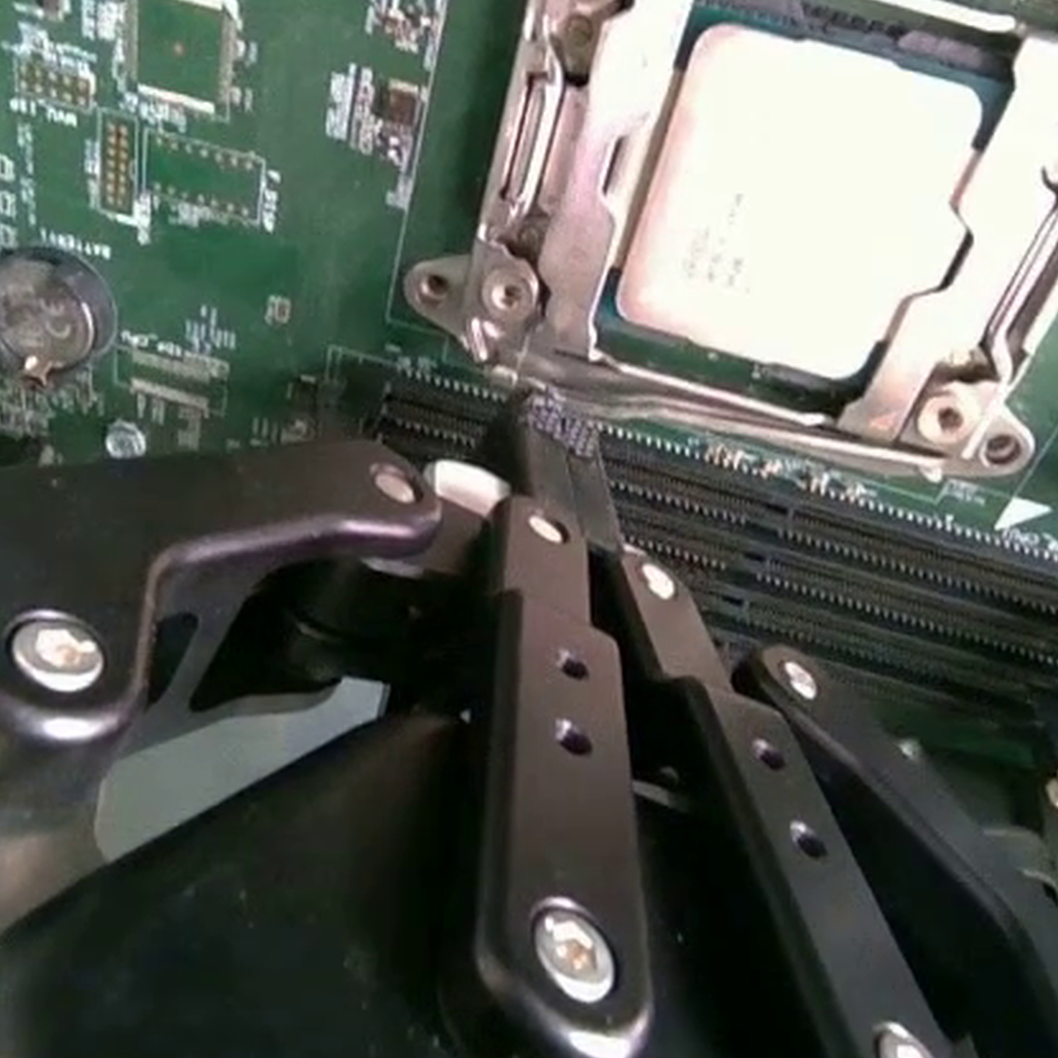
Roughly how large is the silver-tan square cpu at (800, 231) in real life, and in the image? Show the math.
Actual span ≈ 4.4 cm
Edges: (760, 364), (856, 52)
Span in pixels = √((856 − 760)² + (364 − 52)²) = 326 px
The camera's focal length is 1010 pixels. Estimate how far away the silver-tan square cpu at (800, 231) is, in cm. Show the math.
Depth = focal length × actual span / span in pixels = 1010 × 4.4 / 326 = 13.6 cm
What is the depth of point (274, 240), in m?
0.17
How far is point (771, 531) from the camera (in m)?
0.17
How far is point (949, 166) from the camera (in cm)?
13.3
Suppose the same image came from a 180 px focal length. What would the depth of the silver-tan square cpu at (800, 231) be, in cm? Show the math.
Depth = focal length × actual span / span in pixels = 180 × 4.4 / 326 = 2.4 cm
